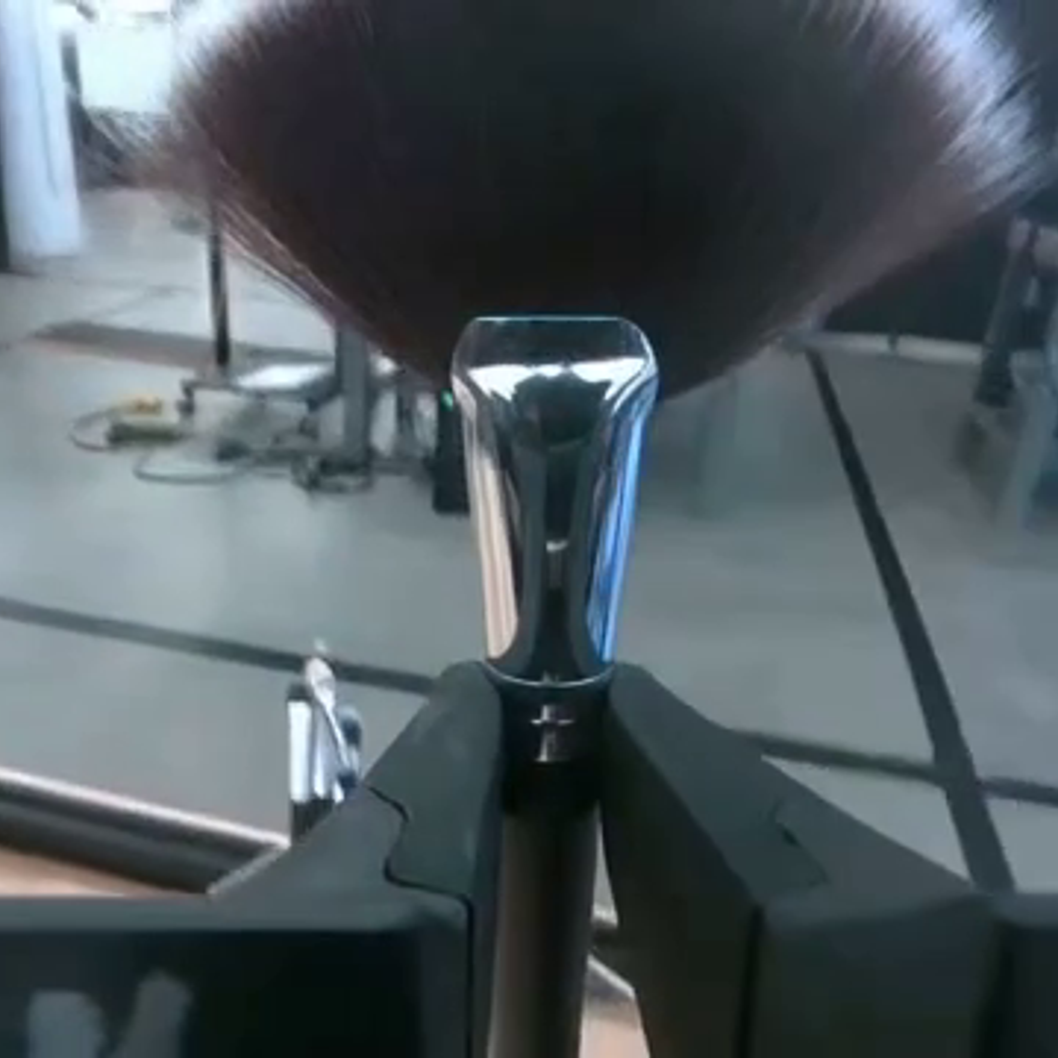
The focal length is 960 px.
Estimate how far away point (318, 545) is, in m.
2.61
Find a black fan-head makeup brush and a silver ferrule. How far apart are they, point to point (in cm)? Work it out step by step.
Black fan-head makeup brush: at (565, 189), depth ≈ 9.1 cm
Silver ferrule: at (553, 371), depth ≈ 8.7 cm
Gap across the image ≈ 1.8 cm
Depth gap = 9.1 - 8.7 = 0.4 cm
Total distance = √(gap across the image² + depth gap²) = √(1.8² + 0.4²) = 1.8 cm
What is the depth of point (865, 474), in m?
3.30
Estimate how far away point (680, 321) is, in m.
0.10
